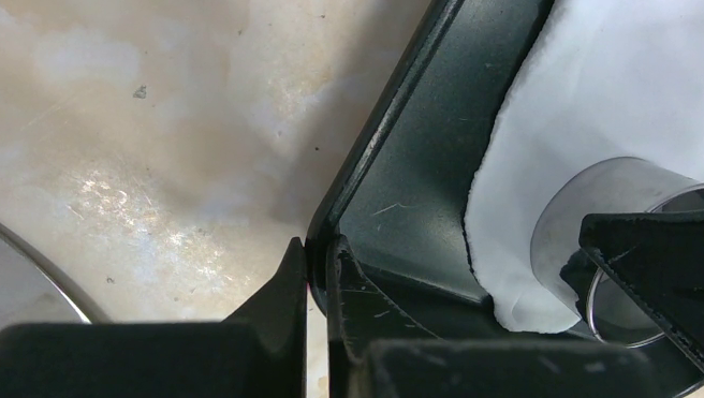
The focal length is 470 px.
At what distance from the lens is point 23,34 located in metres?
0.111

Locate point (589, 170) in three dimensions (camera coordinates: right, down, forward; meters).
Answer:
(0.090, -0.011, 0.182)

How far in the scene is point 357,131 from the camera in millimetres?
154

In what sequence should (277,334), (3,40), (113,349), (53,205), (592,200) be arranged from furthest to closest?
(592,200) > (53,205) > (3,40) > (277,334) > (113,349)

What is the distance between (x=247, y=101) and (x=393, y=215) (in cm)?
6.7

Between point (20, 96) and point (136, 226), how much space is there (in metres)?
0.049

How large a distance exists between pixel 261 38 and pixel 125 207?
0.067 m

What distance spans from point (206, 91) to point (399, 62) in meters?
0.060

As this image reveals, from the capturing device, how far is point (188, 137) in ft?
0.448

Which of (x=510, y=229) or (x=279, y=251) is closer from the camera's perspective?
(x=279, y=251)

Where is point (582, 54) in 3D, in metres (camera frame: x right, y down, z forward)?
(0.077, -0.049, 0.158)

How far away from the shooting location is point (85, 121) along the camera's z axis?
0.125 m

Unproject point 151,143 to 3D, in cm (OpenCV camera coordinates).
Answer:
(-6.0, -1.7, 13.4)

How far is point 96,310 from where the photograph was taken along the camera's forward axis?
5.95 inches

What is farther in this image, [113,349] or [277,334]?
[277,334]

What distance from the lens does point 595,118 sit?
172 mm

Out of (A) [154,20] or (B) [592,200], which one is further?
(B) [592,200]

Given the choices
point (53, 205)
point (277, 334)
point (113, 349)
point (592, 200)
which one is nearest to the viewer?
point (113, 349)

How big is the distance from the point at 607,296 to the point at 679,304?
43 mm

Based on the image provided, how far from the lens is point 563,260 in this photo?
0.188m

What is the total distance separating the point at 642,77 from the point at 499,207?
0.067 meters

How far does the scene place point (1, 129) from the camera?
119 mm

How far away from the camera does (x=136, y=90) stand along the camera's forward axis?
12.6 cm
